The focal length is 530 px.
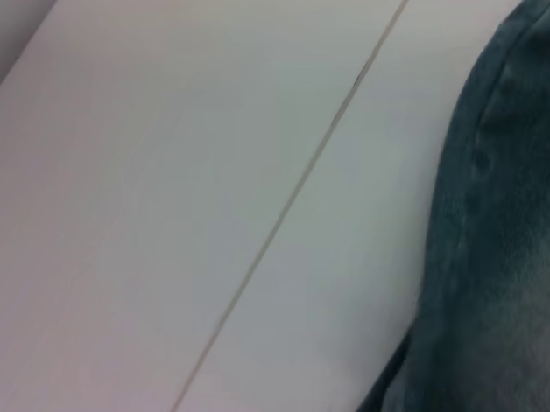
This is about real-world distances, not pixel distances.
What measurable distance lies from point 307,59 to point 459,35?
0.103 metres

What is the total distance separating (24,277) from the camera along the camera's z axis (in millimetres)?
455

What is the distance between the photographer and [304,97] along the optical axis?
0.347m

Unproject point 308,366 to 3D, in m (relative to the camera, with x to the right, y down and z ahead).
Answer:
(0.016, 0.079, 0.262)

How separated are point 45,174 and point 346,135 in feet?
1.084

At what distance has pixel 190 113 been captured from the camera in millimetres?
416

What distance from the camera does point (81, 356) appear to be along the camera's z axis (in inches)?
14.40

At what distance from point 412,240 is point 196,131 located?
20.3 cm

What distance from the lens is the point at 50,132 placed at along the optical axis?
54.7 centimetres

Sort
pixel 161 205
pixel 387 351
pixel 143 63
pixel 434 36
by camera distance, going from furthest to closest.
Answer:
pixel 143 63
pixel 161 205
pixel 434 36
pixel 387 351

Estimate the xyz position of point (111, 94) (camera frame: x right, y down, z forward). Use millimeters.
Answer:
(-154, -105, 505)

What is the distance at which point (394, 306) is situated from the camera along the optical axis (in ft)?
0.818

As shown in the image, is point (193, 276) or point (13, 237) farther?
point (13, 237)

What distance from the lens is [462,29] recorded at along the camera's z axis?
297 millimetres

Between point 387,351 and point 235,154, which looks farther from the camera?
point 235,154

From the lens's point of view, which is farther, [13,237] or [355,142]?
[13,237]

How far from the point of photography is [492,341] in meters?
0.215

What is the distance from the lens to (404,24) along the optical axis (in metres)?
0.324

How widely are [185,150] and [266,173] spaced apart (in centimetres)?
9.0

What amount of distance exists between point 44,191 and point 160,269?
207mm

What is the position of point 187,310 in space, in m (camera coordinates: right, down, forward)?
(-0.053, 0.064, 0.326)

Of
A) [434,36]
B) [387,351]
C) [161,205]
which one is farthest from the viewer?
[161,205]

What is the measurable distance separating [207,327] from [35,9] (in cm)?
55.5
